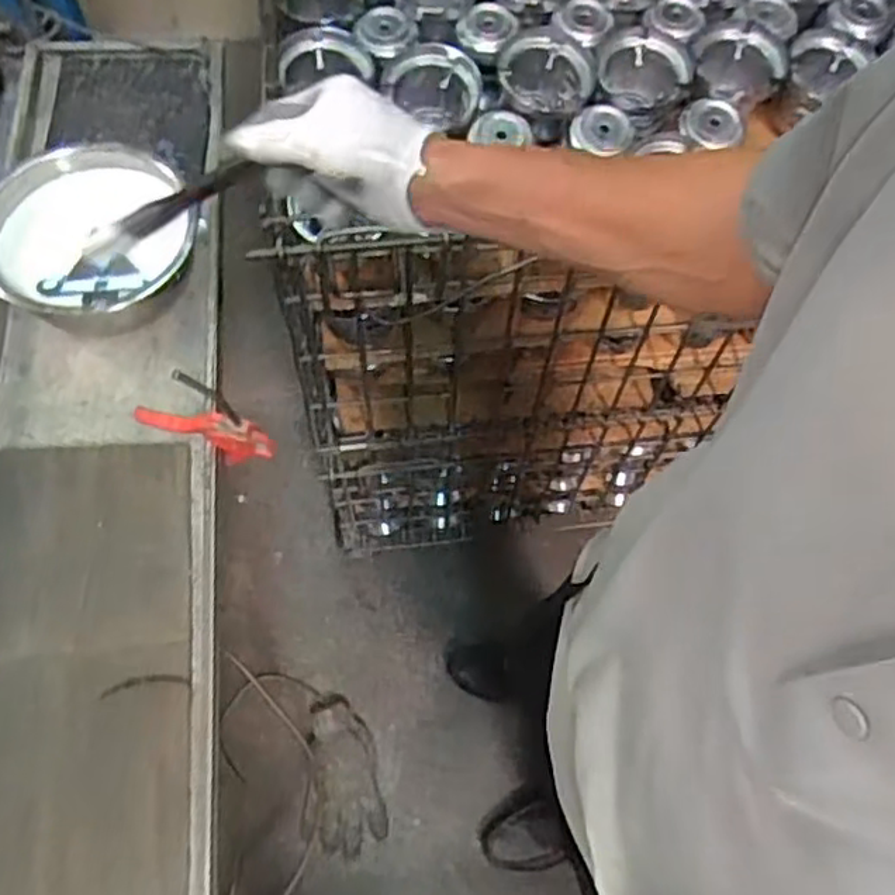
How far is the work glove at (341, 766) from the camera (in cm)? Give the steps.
Endpoints: (344, 696), (343, 857)
True span ~ 25.3 cm
Apparent span = sqrt((344 - 343)**2 + (857 - 696)**2) = 161 px
Focal length ~ 830 px
Distance = focal length * true span / apparent span = 830 * 25.3 / 161 = 130.4 cm
